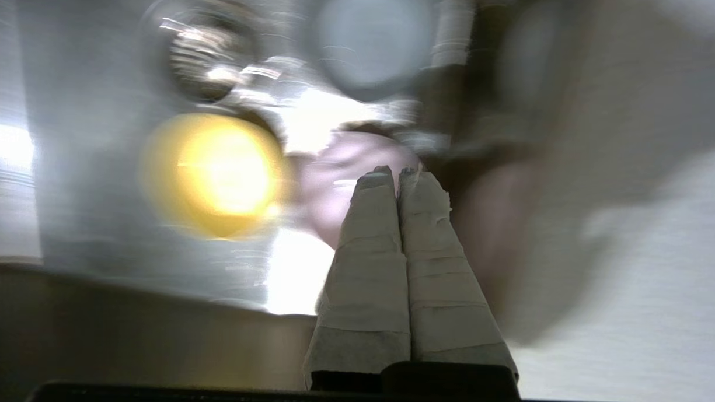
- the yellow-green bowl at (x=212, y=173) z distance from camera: 377 mm
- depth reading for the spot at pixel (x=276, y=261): 414 mm
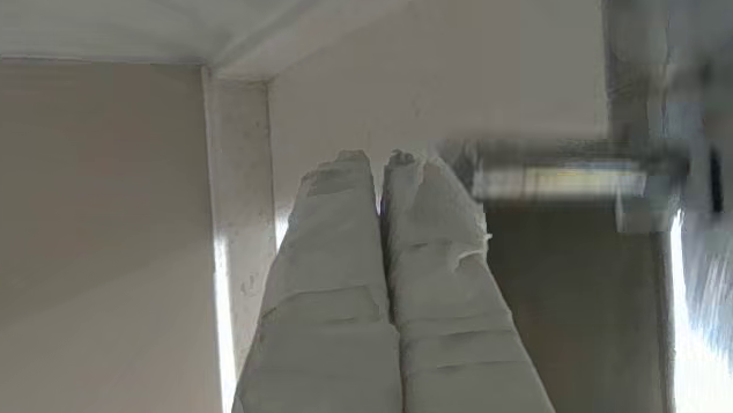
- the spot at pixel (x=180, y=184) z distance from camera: 537 mm
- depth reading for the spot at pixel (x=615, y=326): 502 mm
